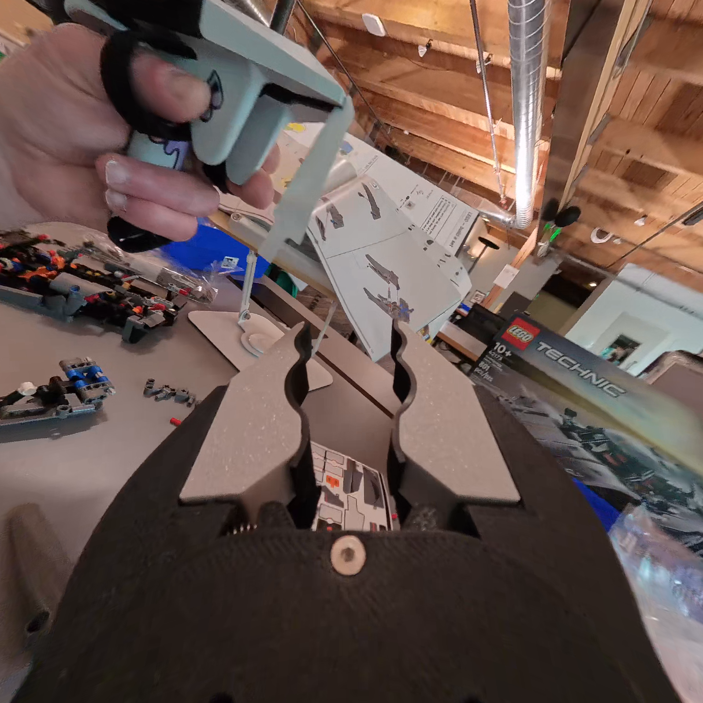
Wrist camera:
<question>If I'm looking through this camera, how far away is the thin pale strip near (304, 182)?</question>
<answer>roughly 14.0 centimeters</answer>
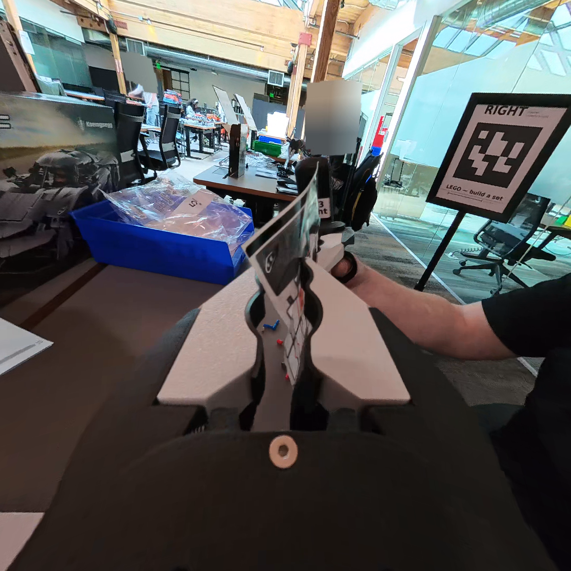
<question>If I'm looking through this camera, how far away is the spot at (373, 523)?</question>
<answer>roughly 4.0 centimeters</answer>
